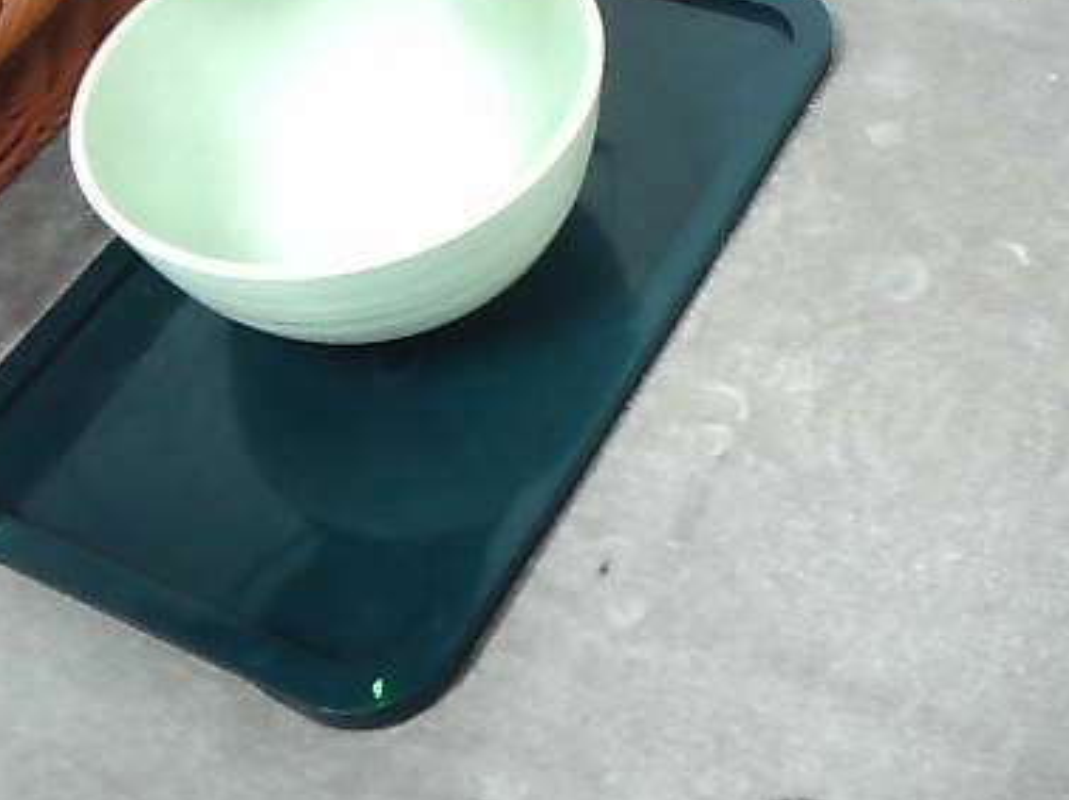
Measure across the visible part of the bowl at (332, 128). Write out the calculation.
True size ≈ 12.7 cm
Edges: (72, 124), (595, 124)
Apparent size = 595 − 72 = 523 px
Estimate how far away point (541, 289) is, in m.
0.354
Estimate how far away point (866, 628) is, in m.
0.296
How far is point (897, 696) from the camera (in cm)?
28.7
